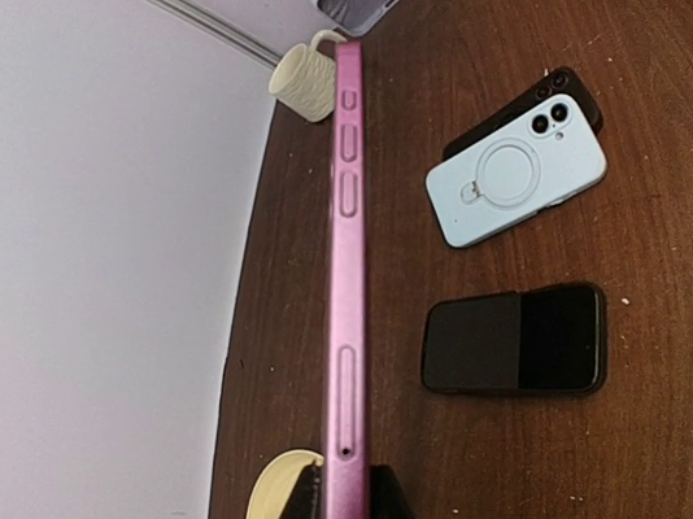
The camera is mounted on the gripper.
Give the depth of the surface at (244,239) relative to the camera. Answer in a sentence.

The camera is 0.746 metres from the surface at (244,239).

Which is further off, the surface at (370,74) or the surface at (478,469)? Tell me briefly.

Looks like the surface at (370,74).

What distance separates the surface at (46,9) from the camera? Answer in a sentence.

It's about 0.562 metres away.

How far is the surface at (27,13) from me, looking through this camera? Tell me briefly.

Around 0.538 metres.

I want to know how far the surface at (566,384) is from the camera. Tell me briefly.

Around 0.251 metres.

